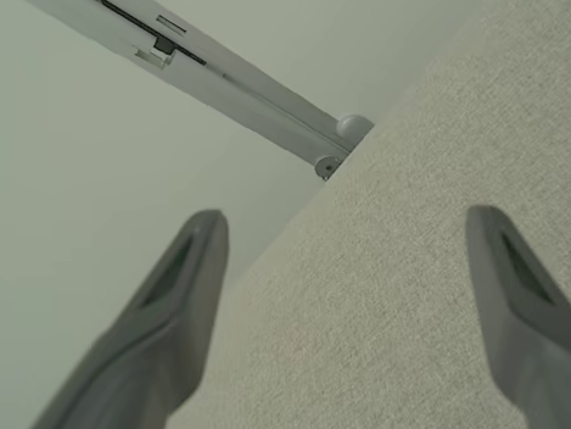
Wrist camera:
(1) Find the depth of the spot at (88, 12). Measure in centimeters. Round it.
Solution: Approximately 67 cm
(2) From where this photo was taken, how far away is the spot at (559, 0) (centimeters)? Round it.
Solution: Approximately 32 cm
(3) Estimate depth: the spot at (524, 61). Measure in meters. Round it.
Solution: Approximately 0.32 m
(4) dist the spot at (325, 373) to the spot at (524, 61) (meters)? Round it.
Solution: Approximately 0.21 m
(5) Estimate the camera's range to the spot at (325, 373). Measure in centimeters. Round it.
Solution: Approximately 34 cm
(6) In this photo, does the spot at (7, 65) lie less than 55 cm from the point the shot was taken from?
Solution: Nope
